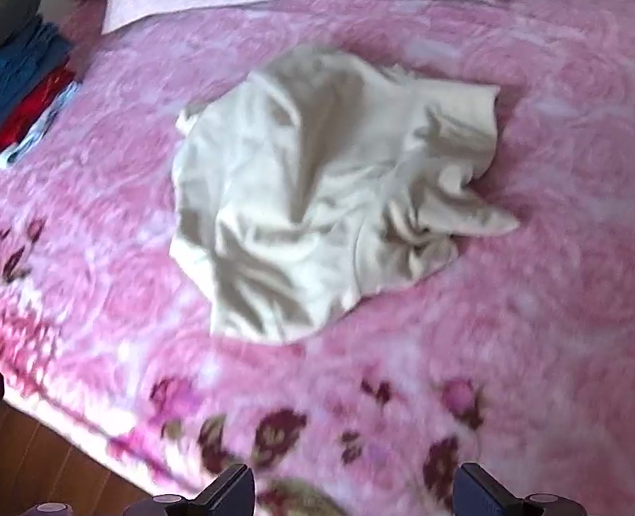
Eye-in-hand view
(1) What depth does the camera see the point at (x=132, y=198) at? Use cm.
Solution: About 66 cm.
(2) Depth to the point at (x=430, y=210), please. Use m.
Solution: About 0.47 m.
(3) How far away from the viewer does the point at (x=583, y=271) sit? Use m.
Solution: About 0.45 m.
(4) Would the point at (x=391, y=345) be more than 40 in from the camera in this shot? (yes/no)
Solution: No.
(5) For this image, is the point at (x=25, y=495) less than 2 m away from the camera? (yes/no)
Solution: Yes.
